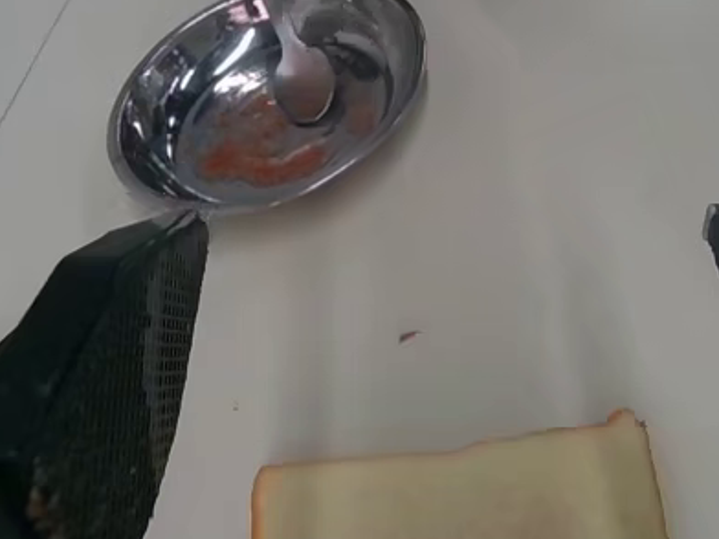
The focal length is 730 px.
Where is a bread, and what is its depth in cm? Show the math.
Location: (549, 516)
Edges: (252, 507), (661, 507)
Apparent span = 661 − 252 = 409 px
True span ≈ 10.6 cm
Distance from the camera = focal length × true span ÷ apparent span = 730 × 10.6 ÷ 409 = 18.9 cm
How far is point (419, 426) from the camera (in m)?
0.21
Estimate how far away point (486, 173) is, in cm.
26.8
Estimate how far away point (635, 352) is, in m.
0.21
